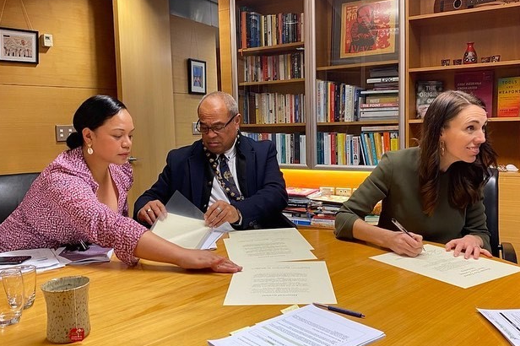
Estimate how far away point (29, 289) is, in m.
1.087
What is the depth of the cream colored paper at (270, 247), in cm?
161.1
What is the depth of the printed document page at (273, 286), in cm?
124.4
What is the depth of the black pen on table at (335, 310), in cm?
106.5
